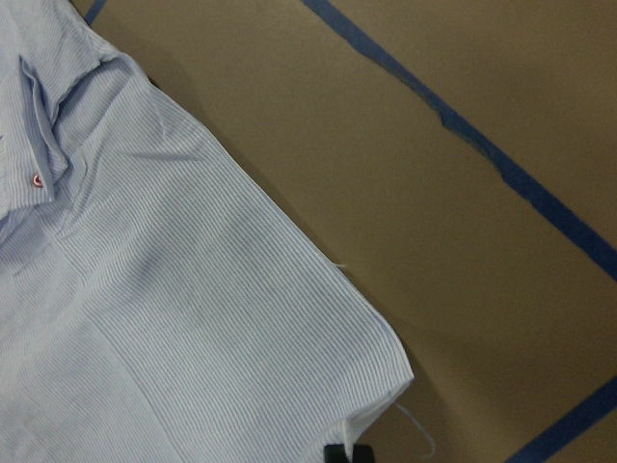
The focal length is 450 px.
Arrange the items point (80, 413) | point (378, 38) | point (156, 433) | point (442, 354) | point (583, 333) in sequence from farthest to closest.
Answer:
point (80, 413) > point (156, 433) > point (378, 38) > point (442, 354) > point (583, 333)

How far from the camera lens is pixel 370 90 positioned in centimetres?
24.8

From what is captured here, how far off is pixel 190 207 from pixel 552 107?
21.2cm

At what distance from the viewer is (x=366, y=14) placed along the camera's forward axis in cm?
25.1

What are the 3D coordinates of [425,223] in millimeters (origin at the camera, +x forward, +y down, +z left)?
(232, -4, -60)

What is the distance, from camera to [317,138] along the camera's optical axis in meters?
0.258

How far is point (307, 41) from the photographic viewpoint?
0.869 ft

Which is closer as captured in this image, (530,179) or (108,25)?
(530,179)

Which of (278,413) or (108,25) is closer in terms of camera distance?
(278,413)

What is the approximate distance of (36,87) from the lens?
331 mm

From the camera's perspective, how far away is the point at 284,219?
262 millimetres

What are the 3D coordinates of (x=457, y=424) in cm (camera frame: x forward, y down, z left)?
(22.0, 9.6, -7.3)

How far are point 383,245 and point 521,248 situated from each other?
0.220ft

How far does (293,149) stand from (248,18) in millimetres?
92

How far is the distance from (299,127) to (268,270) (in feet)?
0.283

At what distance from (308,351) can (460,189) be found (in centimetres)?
12.1

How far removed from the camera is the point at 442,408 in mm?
223

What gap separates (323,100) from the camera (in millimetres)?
258

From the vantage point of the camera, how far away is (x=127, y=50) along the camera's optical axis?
317 mm

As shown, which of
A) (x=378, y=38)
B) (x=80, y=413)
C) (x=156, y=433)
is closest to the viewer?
(x=378, y=38)

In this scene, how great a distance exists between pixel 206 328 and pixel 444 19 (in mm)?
223

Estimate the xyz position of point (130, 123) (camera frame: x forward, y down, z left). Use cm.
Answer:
(30.9, -7.4, 12.4)

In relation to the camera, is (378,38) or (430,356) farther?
(378,38)
